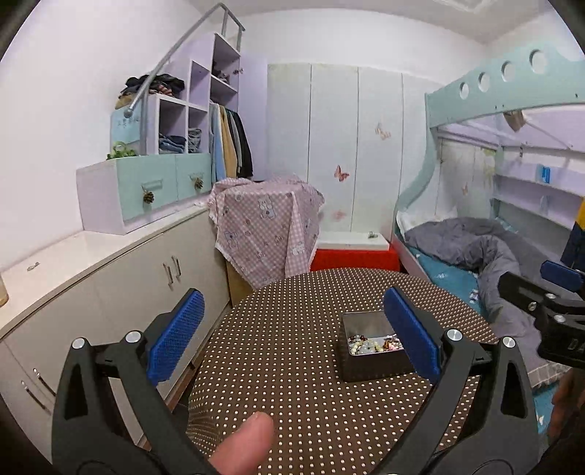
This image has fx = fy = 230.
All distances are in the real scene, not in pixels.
The distance from the spot at (124, 190) to the spot at (220, 200) is 56.8 centimeters.
The distance between the camera and the spot at (230, 319) comes out to 40.4 centimeters.
The distance between the camera and the spot at (124, 190) comes out to 65.4 centimeters.
Measured from the camera, the spot at (209, 368) is 27.6 centimeters away.
The distance between the camera and the spot at (371, 231) comes out to 172.7 centimeters.
The distance from the camera to the spot at (220, 200) is 117.7 centimeters.
The estimated depth of the spot at (387, 113) from the camera is 156.8 centimeters.
From the viewpoint of this photo, the spot at (366, 196) is 179.4 centimeters away.
